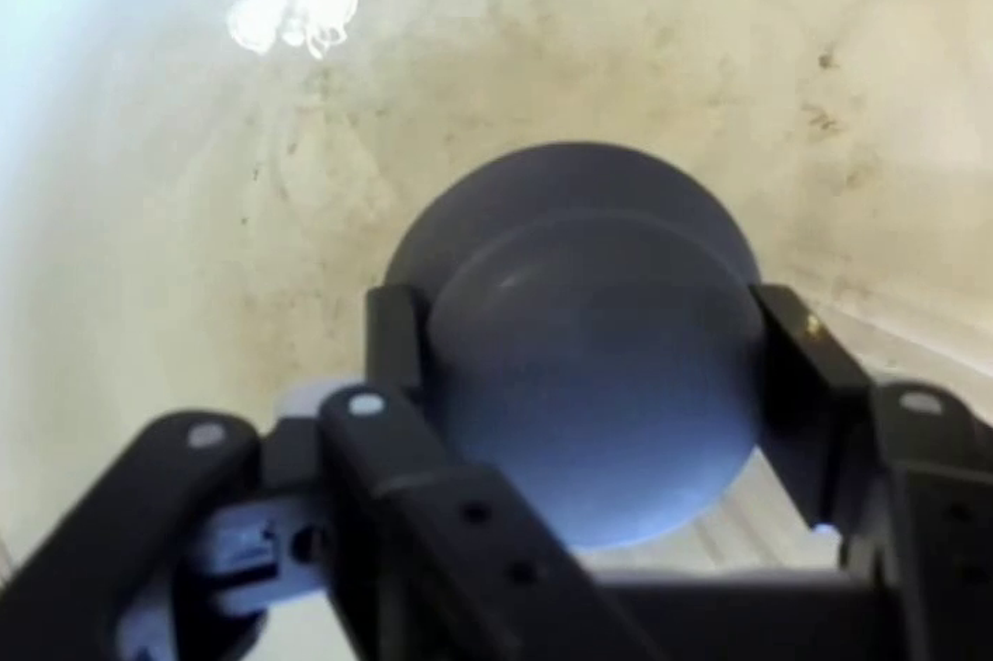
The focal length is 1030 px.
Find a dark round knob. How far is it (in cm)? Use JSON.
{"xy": [594, 423], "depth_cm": 14.8}
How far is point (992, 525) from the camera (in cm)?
9.6
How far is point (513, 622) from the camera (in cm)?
8.2
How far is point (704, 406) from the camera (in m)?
0.15
